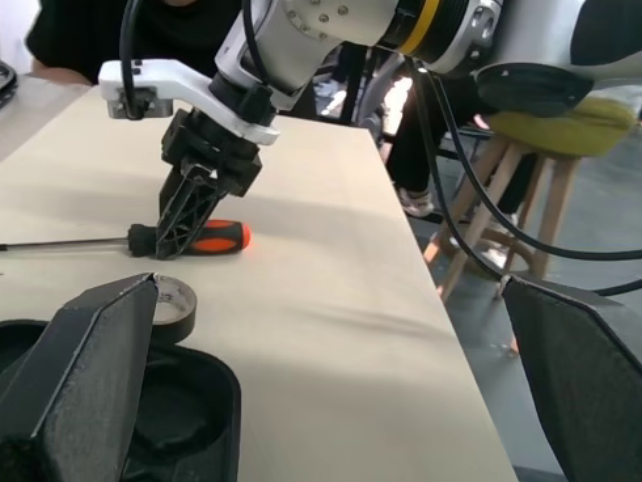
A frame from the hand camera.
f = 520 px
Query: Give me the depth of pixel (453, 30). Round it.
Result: 0.30 meters
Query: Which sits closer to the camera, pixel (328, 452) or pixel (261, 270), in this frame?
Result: pixel (328, 452)
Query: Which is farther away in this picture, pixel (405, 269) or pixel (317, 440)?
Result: pixel (405, 269)
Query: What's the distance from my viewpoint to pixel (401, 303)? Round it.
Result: 0.36 meters
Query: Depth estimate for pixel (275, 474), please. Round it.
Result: 0.22 meters
